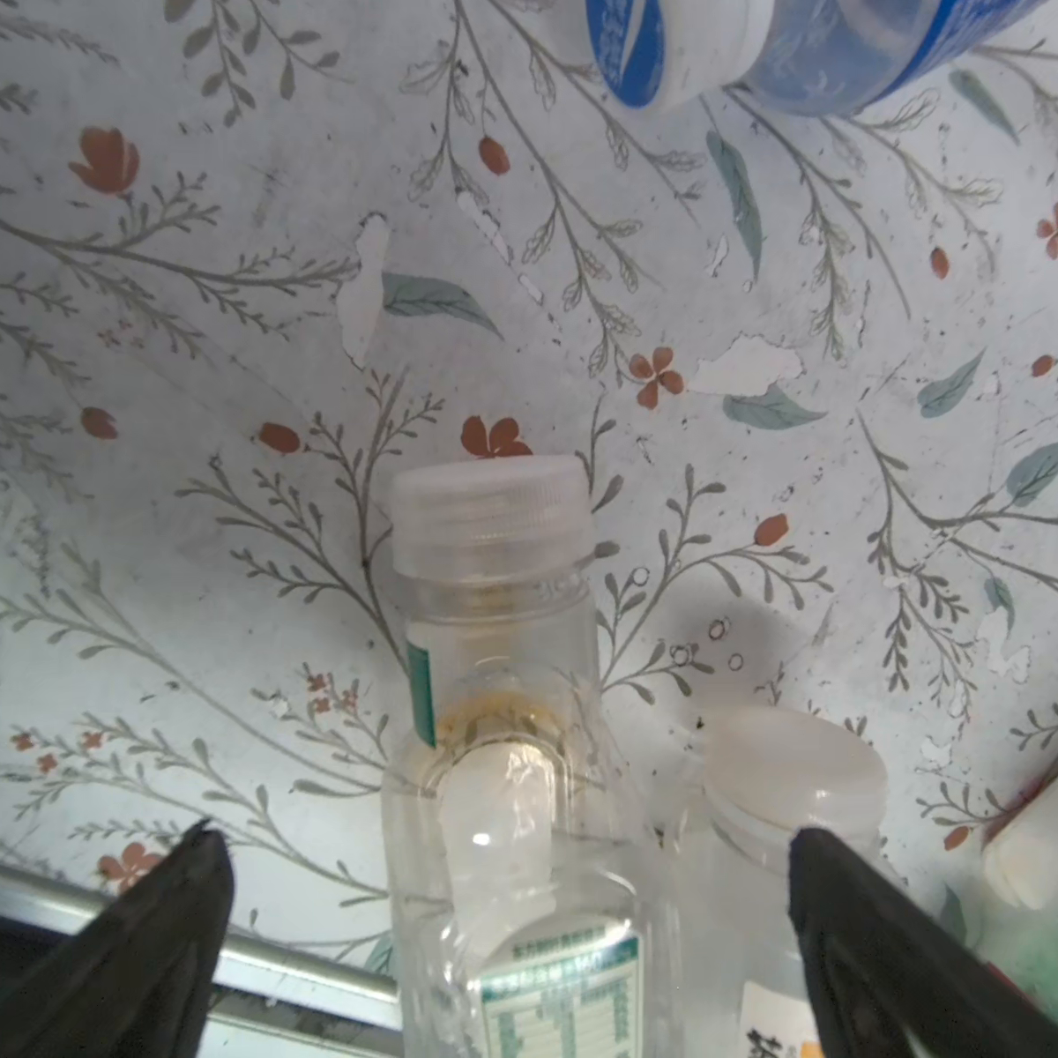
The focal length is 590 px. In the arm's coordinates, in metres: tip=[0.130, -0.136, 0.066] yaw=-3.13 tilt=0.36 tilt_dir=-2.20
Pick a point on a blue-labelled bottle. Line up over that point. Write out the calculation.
Blue-labelled bottle: pixel (822, 56)
Spot straight below the gripper: (457, 689)
Offset right in the image ~ 0.069 m
Offset up in the image ~ 0.130 m
Image right, in the arm's axes = (cos(yaw), sin(yaw)) = (cos(-3.13), sin(-3.13)) = (-1.000, -0.012)
Image up, in the arm's axes = (-sin(yaw), cos(yaw)) = (0.012, -1.000)
Move = offset right * image right + offset up * image up = 0.069 * (-1.000, -0.012) + 0.130 * (0.012, -1.000) = (-0.067, -0.131) m
Goal = tip + move = (0.130, -0.136) + (-0.067, -0.131) = (0.063, -0.267) m
Length of the move = sqrt((-0.067)**2 + (-0.131)**2) = 0.147 m
Lined up already (within 0.02 m)? 0.147 >= 0.02, so no
